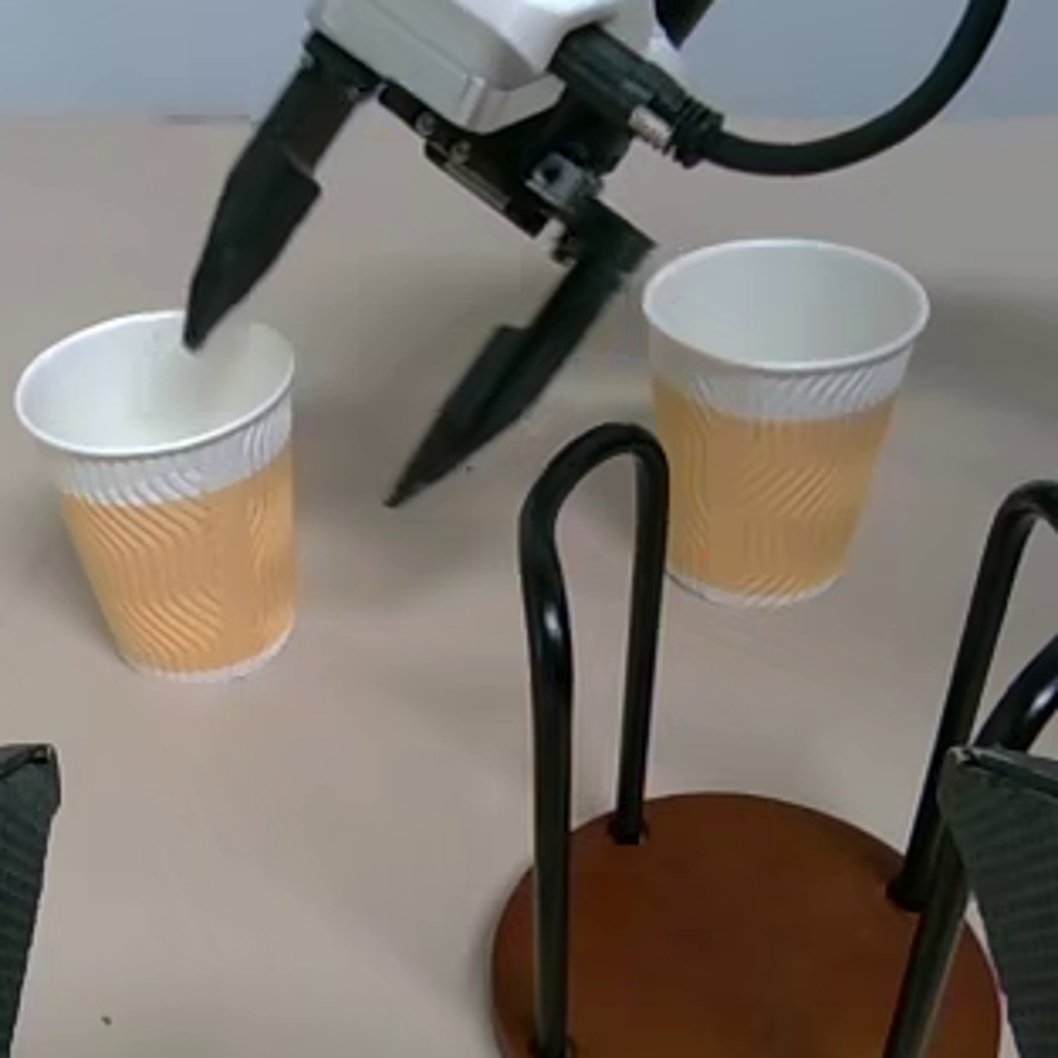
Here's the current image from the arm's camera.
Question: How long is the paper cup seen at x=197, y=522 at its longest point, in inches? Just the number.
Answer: 4

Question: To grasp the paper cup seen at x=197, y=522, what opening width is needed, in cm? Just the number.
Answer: 6

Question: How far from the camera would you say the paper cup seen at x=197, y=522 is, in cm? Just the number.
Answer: 36

